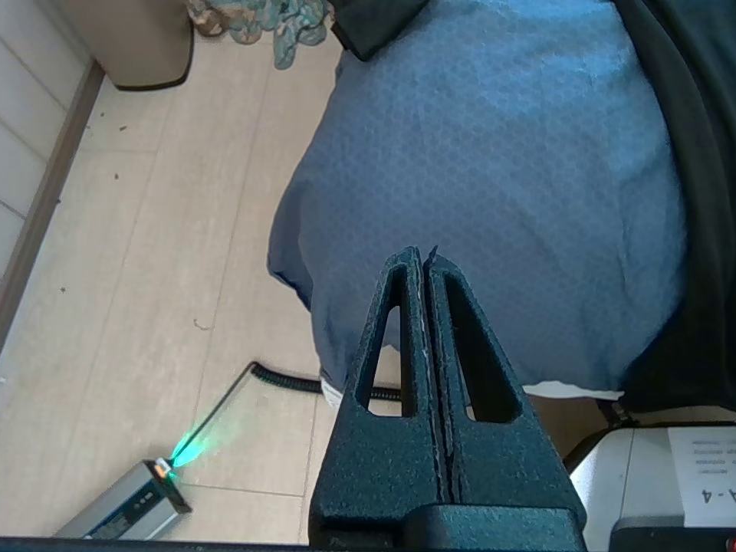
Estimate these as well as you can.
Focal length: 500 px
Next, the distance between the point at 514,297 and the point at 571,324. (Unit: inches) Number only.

2.0

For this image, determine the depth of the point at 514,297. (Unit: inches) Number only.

13.1

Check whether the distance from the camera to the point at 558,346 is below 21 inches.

yes

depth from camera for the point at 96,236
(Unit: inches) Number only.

42.7

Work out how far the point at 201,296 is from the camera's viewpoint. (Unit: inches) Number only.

39.4

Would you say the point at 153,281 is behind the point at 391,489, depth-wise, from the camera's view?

yes

